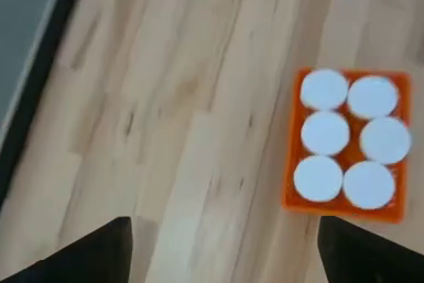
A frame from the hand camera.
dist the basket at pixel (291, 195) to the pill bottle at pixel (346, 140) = 7.5 centimetres
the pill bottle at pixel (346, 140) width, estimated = 4.5 centimetres
